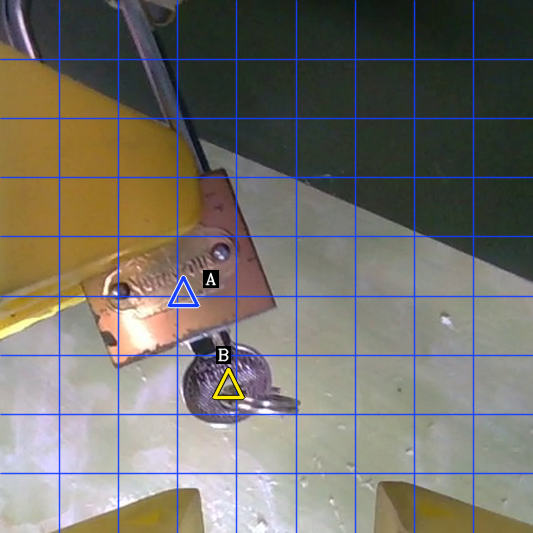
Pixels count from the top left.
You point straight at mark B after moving 1.1 cm to the left and 1.7 cm up.
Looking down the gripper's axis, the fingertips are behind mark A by 1.3 cm.
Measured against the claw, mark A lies left.
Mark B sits 9.8 cm from the camera.
